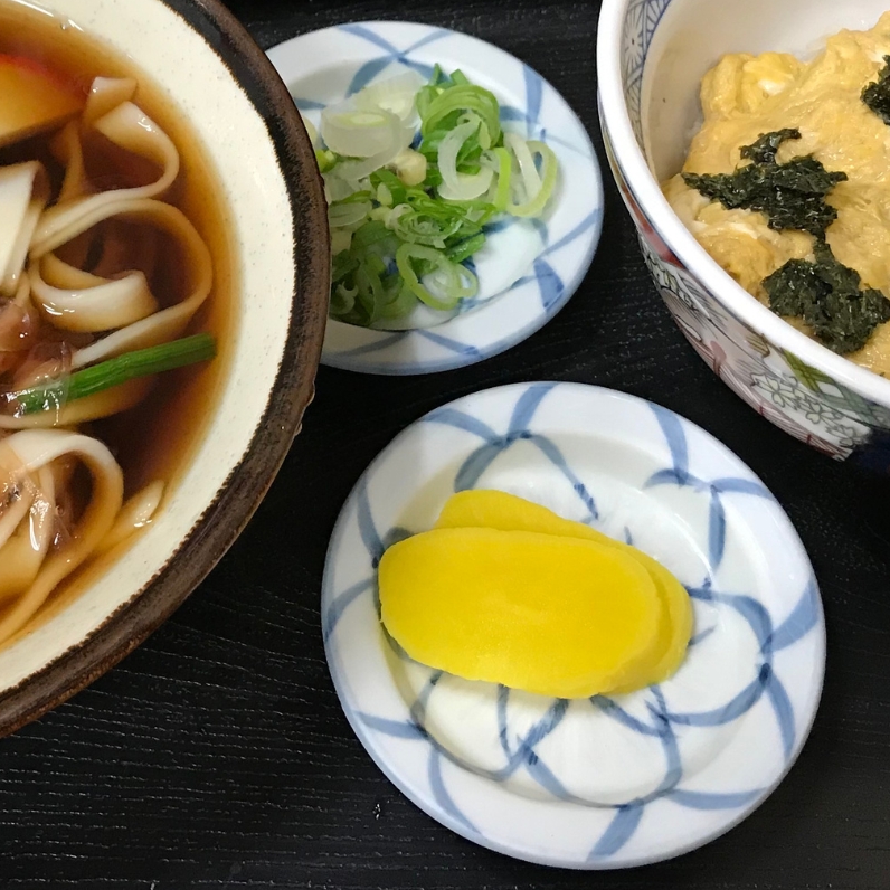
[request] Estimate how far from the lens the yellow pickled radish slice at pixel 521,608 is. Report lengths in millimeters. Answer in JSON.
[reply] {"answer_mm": 256}
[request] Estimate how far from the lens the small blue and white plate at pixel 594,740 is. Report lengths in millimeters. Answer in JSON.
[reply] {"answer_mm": 257}
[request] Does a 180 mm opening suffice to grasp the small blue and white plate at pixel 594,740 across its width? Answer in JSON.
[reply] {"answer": true}
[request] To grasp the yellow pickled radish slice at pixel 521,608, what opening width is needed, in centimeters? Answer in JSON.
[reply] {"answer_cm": 3.1}
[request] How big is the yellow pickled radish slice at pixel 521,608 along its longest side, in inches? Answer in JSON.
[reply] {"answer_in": 2.3}
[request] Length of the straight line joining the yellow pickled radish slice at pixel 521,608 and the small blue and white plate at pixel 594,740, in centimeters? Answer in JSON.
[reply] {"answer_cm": 3.1}
